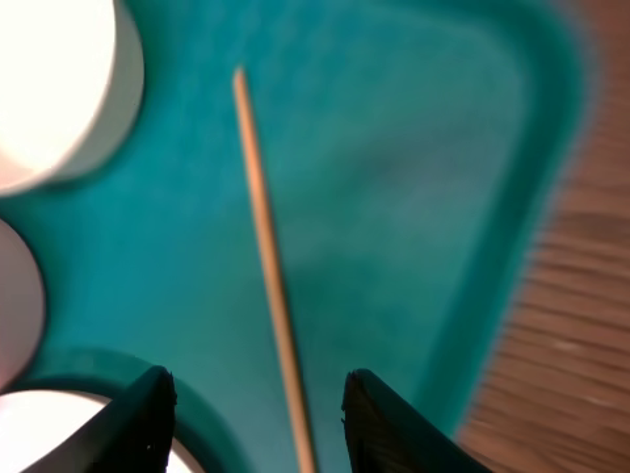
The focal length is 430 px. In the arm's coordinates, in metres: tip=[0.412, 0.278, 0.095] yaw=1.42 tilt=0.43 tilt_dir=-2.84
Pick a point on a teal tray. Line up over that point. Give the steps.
Teal tray: pixel (420, 100)
Going straight down, the gripper lands at: (302, 300)
Gap right in the image ≈ 0.050 m
Gap up in the image ≈ 0.089 m
Image right, in the arm's axes = (cos(yaw), sin(yaw)) = (cos(1.42), sin(1.42)) = (0.150, 0.989)
Image up, in the arm's axes = (-sin(yaw), cos(yaw)) = (-0.989, 0.150)
Move = gap right · image right + gap up · image up = 0.050 · (0.150, 0.989) + 0.089 · (-0.989, 0.150) = (-0.081, 0.063) m
Goal = tip + move = (0.412, 0.278) + (-0.081, 0.063) = (0.331, 0.341) m
Length of the move = √((-0.081)² + 0.063²) = 0.103 m
Lined up to begin with (within 0.02 m)? 0.103 ≥ 0.02, so no
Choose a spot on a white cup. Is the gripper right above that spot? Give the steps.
White cup: pixel (5, 78)
Going straight down, the gripper lands at: (302, 300)
Gap right in the image ≈ -0.151 m
Gap up in the image ≈ 0.108 m
Image right, in the arm's axes = (cos(yaw), sin(yaw)) = (cos(1.42), sin(1.42)) = (0.150, 0.989)
Image up, in the arm's axes = (-sin(yaw), cos(yaw)) = (-0.989, 0.150)
Move = gap right · image right + gap up · image up = -0.151 · (0.150, 0.989) + 0.108 · (-0.989, 0.150) = (-0.129, -0.133) m
Goal = tip + move = (0.412, 0.278) + (-0.129, -0.133) = (0.283, 0.145) m
Length of the move = √((-0.129)² + (-0.133)²) = 0.185 m
Lined up (within 0.02 m)? 0.185 ≥ 0.02, so no
